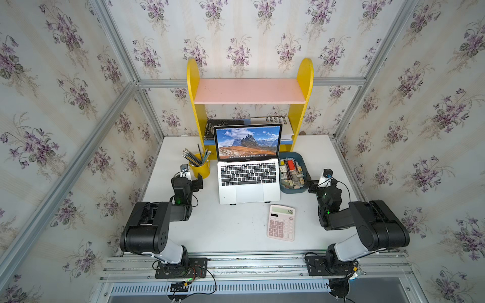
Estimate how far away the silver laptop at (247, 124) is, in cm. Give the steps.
Opposite edges: (213, 125), (281, 123)
Real size ≈ 29.3 cm
Size in the image = √((281 − 213)² + (125 − 123)²) = 68 px
Focal length ≈ 180 px
Distance from the camera = focal length × real size ÷ size in the image = 180 × 29.3 ÷ 68 = 77.6 cm
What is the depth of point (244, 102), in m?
0.803
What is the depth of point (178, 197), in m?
0.722
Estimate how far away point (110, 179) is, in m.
0.801
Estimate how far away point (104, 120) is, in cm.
74.0
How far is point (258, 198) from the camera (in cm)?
92.2
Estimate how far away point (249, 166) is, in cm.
91.6
